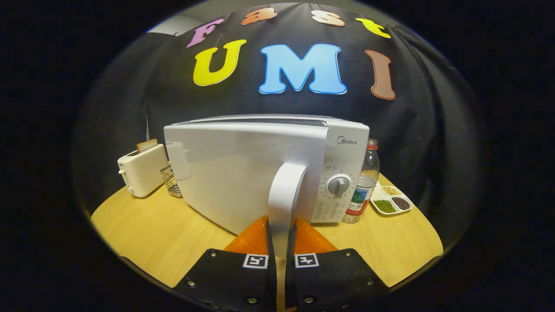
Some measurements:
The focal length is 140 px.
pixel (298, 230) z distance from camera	0.110 m
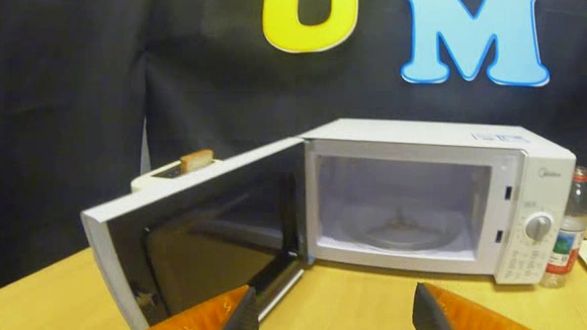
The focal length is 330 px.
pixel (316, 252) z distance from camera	0.523 m
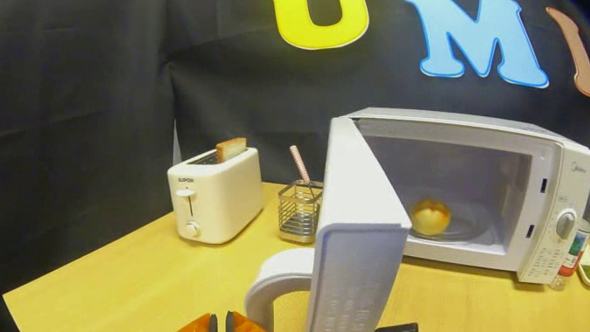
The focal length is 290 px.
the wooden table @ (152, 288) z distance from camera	0.370 m
